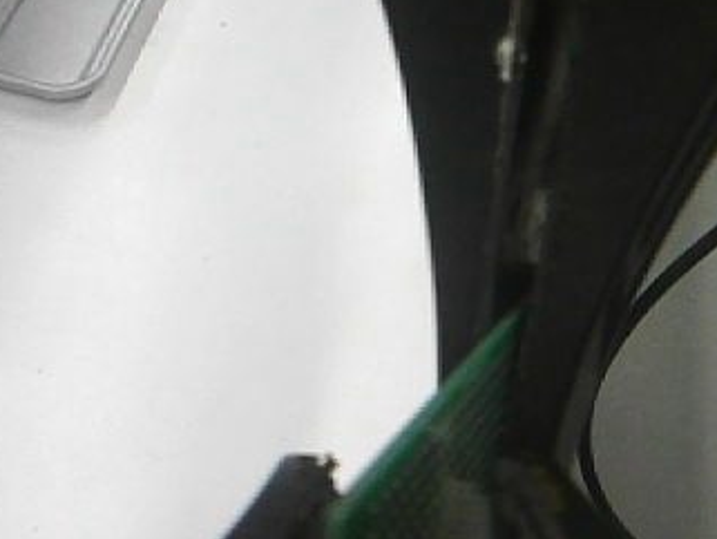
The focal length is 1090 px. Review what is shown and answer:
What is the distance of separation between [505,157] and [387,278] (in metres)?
0.260

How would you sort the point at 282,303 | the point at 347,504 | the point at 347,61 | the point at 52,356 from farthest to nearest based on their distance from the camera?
the point at 347,61
the point at 282,303
the point at 52,356
the point at 347,504

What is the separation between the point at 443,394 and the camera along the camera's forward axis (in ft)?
0.381

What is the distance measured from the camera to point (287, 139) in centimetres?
42.6

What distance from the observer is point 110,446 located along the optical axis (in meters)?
0.337

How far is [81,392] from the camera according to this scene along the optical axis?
347 mm

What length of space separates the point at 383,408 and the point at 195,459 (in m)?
0.062

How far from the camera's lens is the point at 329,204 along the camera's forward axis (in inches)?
16.09

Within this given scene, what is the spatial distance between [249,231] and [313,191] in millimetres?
32

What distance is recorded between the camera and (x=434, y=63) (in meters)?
0.133

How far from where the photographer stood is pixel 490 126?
132 mm

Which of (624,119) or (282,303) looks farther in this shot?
(282,303)

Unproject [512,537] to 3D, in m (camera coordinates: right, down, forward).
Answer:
(0.015, 0.025, 0.102)

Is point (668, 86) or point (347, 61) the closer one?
point (668, 86)

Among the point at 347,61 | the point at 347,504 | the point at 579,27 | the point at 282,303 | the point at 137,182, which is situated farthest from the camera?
the point at 347,61

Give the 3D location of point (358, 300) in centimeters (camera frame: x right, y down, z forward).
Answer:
(0.0, 1.1, 38.3)

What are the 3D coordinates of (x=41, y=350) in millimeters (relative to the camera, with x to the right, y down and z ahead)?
(-100, 26, 355)

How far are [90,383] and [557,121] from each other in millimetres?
249

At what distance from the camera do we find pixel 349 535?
0.100 meters

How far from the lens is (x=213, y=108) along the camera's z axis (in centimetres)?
43.1

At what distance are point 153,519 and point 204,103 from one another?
0.175 meters

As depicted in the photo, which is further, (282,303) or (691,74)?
(282,303)
